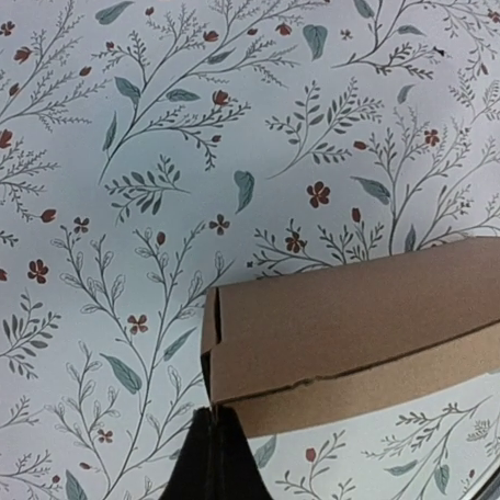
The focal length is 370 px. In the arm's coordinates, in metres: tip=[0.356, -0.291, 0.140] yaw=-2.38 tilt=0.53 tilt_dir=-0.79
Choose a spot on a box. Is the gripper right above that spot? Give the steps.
Box: pixel (382, 325)
Going straight down, the gripper lands at: (217, 335)
Gap right in the picture ≈ 0.055 m
Gap up in the picture ≈ 0.024 m
Picture right, in the arm's axes = (cos(yaw), sin(yaw)) = (cos(-2.38), sin(-2.38)) = (-0.724, -0.690)
Picture up, in the arm's axes = (-sin(yaw), cos(yaw)) = (0.690, -0.724)
Move = gap right * picture right + gap up * picture up = 0.055 * (-0.724, -0.690) + 0.024 * (0.690, -0.724) = (-0.023, -0.055) m
Target = tip + move = (0.356, -0.291) + (-0.023, -0.055) = (0.333, -0.346) m
Length of the move = sqrt((-0.023)^2 + (-0.055)^2) = 0.060 m
Lined up (within 0.02 m)? 0.060 >= 0.02, so no
